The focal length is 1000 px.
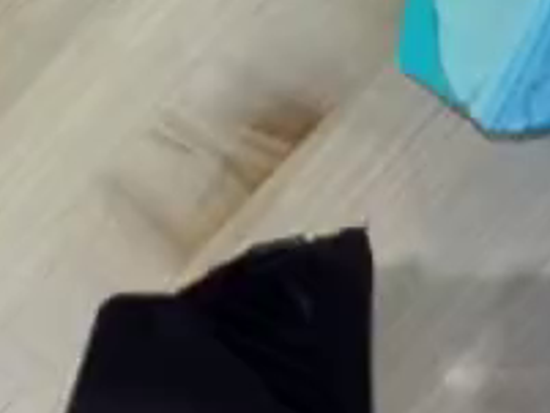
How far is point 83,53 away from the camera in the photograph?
0.38 meters

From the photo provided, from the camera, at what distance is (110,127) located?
37.0cm

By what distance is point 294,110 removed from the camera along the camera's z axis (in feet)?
1.17

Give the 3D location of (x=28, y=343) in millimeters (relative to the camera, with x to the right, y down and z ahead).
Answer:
(-86, 48, 364)

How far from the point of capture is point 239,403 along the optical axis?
4.17 inches

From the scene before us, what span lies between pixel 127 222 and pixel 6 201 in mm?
47

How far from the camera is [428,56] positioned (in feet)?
1.06

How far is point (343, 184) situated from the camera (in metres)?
0.35

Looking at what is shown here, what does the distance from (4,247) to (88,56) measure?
0.250 feet

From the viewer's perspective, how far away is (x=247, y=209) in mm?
355

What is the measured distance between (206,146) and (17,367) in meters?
0.10

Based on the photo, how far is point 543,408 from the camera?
323 millimetres

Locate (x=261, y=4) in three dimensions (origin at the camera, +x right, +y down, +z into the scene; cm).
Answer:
(-0.4, -7.4, 36.6)

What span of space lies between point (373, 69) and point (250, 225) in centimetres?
7.1

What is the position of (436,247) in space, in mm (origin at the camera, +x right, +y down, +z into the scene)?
(56, 14, 339)

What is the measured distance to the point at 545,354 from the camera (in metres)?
0.33

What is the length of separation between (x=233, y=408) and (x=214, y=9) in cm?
28.0
